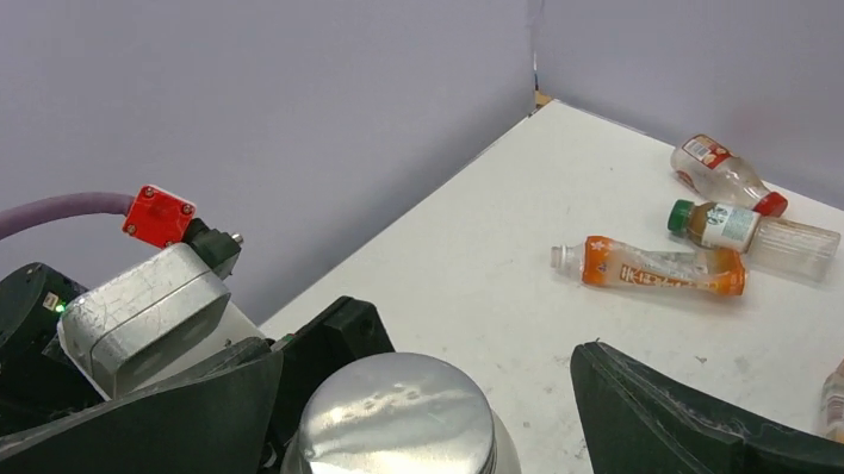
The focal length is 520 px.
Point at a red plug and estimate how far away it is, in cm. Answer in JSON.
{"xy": [161, 213], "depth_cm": 17.6}
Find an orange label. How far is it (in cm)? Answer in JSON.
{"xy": [702, 145], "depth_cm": 66.4}
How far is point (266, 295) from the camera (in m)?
0.745
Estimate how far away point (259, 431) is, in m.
0.135
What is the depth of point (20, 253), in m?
0.517
